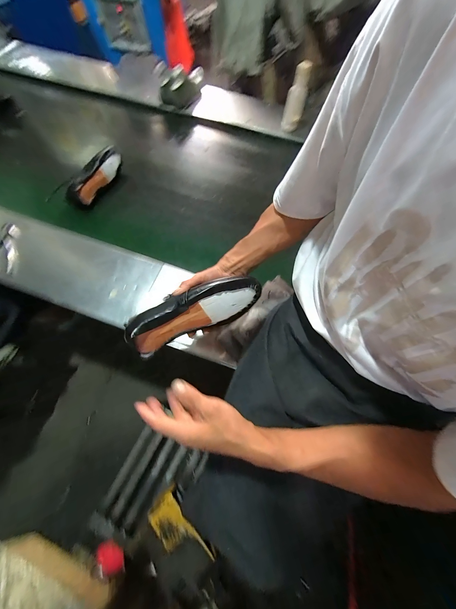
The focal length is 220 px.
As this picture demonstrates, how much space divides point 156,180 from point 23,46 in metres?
1.15

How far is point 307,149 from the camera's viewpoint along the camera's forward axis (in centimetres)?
29.9

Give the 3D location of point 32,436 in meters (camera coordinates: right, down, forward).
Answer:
(-0.954, 0.641, 1.064)

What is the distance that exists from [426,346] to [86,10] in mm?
2954

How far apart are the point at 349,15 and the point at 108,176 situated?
121.8 cm

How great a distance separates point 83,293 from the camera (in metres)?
0.67

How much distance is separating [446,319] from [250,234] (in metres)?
0.34

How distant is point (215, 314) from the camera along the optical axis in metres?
0.40

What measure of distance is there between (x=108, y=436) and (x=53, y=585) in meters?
1.00

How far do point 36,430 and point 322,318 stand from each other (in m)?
1.45

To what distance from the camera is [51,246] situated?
735 millimetres

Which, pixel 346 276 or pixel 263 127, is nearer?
pixel 346 276

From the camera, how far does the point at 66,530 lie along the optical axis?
101.4 cm

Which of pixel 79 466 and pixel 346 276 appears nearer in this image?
pixel 346 276

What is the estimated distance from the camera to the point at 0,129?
1039 mm

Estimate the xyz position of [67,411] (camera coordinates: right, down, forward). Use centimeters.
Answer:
(-86.4, 57.4, 117.5)

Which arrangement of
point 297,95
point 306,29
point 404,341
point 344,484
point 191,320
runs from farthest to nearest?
point 306,29 → point 297,95 → point 191,320 → point 344,484 → point 404,341

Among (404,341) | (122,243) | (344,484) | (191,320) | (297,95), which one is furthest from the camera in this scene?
(297,95)

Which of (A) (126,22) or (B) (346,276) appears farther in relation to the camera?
(A) (126,22)

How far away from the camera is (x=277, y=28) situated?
1009 mm

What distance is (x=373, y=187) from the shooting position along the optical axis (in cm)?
21.0

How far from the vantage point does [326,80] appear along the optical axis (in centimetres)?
108.2

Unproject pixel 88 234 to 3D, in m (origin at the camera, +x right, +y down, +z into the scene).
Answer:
(-0.473, -0.238, 0.738)
